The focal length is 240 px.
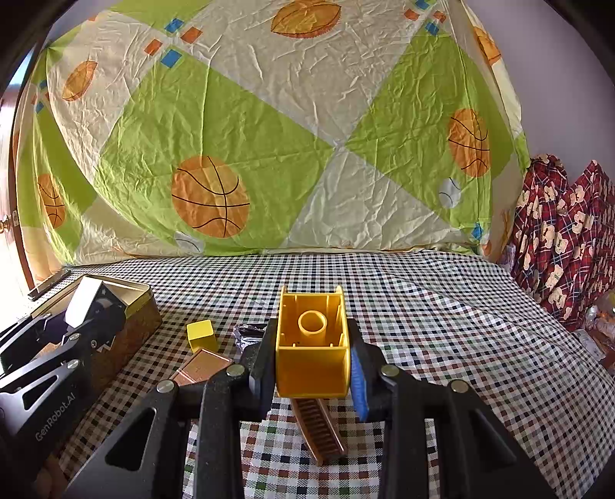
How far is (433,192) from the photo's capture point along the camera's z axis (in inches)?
16.56

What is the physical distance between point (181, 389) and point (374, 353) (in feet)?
0.245

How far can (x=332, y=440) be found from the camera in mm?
129

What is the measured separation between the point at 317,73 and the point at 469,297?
46.0 cm

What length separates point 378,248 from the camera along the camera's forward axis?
1.519 ft

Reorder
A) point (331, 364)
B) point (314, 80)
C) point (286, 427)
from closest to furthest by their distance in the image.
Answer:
point (331, 364) < point (286, 427) < point (314, 80)

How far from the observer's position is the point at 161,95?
0.292 m

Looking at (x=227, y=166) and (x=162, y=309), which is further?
(x=227, y=166)

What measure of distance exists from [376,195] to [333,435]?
39.4 centimetres

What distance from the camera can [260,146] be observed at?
36.5 cm

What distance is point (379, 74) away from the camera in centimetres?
32.3

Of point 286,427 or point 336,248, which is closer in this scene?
point 286,427

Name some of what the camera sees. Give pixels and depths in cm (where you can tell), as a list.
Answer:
- copper-coloured flat box (200, 365): 17.4 cm
- yellow hollow toy block (311, 346)
- brown comb (320, 430): 13.6 cm
- checked tablecloth (423, 326): 26.1 cm
- small yellow cube (200, 335): 21.5 cm
- tin (143, 308): 22.6 cm

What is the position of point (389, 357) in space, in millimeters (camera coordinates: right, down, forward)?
(80, 95, 218)

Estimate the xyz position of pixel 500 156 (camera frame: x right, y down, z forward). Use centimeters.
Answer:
(48.0, -27.3, 40.5)

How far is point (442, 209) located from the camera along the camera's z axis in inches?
17.13

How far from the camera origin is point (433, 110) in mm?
354

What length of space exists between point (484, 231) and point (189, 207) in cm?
63.2
